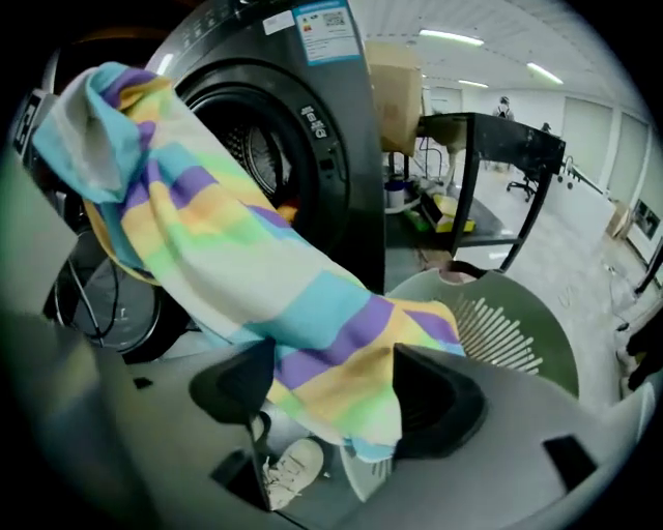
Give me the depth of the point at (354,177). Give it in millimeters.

About 223 millimeters.

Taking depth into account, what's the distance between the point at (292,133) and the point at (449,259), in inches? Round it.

I'd say 28 inches.

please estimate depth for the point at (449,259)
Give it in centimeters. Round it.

About 60 centimeters.

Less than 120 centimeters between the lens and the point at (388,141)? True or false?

true

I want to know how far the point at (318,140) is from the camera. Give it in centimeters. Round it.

Depth: 19 centimeters.

